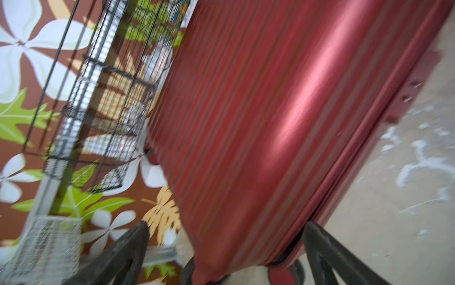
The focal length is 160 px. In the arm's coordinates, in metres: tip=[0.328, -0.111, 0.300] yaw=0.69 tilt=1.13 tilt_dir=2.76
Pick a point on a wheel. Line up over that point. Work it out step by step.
Wheel: pixel (293, 273)
Where the gripper would land: (346, 225)
Gap right in the picture ≈ -0.093 m
Gap up in the picture ≈ -0.071 m
Picture right, in the arm's axes = (cos(yaw), sin(yaw)) = (cos(0.69), sin(0.69)) = (0.771, 0.637)
Picture up, in the arm's axes = (-sin(yaw), cos(yaw)) = (-0.637, 0.771)
Move = gap right × picture right + gap up × picture up = -0.093 × (0.771, 0.637) + (-0.071) × (-0.637, 0.771) = (-0.026, -0.114) m
New position = tip + move = (0.328, -0.111) + (-0.026, -0.114) = (0.302, -0.225) m
Distance to move = √((-0.026)² + (-0.114)²) = 0.117 m
Lined up before moving (within 0.02 m)? 0.117 ≥ 0.02, so no
